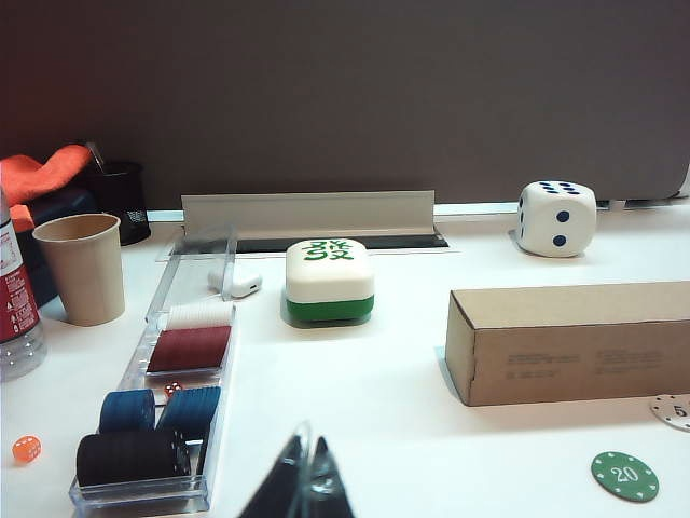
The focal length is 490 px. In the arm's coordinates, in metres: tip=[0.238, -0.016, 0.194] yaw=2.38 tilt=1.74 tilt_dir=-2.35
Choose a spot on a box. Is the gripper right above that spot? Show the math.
Box: at (605, 340)
Going straight down, the gripper lands: below the picture
Gap right in the picture ≈ 0.188 m
Gap up in the picture ≈ 0.241 m
Picture right, in the arm's axes = (cos(yaw), sin(yaw)) = (cos(2.38), sin(2.38)) = (-0.724, 0.690)
Picture up, in the arm's axes = (-sin(yaw), cos(yaw)) = (-0.690, -0.724)
Move = gap right × picture right + gap up × picture up = 0.188 × (-0.724, 0.690) + 0.241 × (-0.690, -0.724) = (-0.302, -0.045) m
New position = tip + move = (0.238, -0.016) + (-0.302, -0.045) = (-0.064, -0.061) m
Distance to move = √((-0.302)² + (-0.045)²) = 0.305 m
Lined up (within 0.02 m)? 0.305 ≥ 0.02, so no
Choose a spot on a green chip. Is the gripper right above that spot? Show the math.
Green chip: at (621, 474)
Going straight down, the gripper lands: below the picture
Gap right in the picture ≈ 0.170 m
Gap up in the picture ≈ 0.169 m
Picture right, in the arm's axes = (cos(yaw), sin(yaw)) = (cos(2.38), sin(2.38)) = (-0.724, 0.690)
Picture up, in the arm's axes = (-sin(yaw), cos(yaw)) = (-0.690, -0.724)
Move = gap right × picture right + gap up × picture up = 0.170 × (-0.724, 0.690) + 0.169 × (-0.690, -0.724) = (-0.240, -0.005) m
New position = tip + move = (0.238, -0.016) + (-0.240, -0.005) = (-0.002, -0.021) m
Distance to move = √((-0.240)² + (-0.005)²) = 0.240 m
Lined up (within 0.02 m)? 0.240 ≥ 0.02, so no
